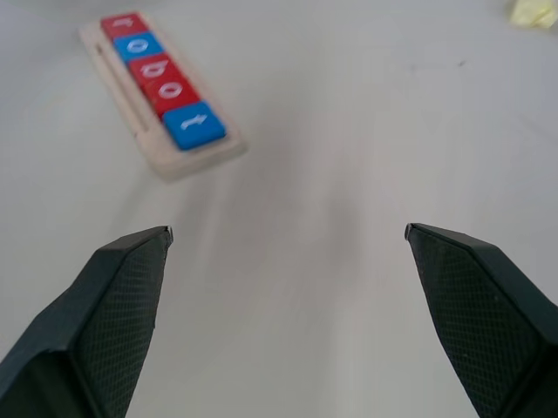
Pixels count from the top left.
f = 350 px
Operator: Is point (139, 151) at less than 0.14 meters from the camera?
Robot: No
Operator: Is point (446, 332) at less than 0.1 meters from the camera?
Robot: Yes
Operator: Is point (135, 286) at less than 0.06 meters from the camera?
Robot: No
Operator: Is point (479, 347) at less than 0.029 meters from the camera?
Robot: No
Operator: Is point (323, 265) at less than 0.1 meters from the camera?
Robot: No
Operator: Is point (135, 304) at less than 0.04 meters from the camera?
Robot: No
Operator: Point (139, 366) to point (135, 304), how far?
Robot: Around 0.015 meters
Operator: Give me the depth of point (139, 366).
Robot: Around 0.077 meters
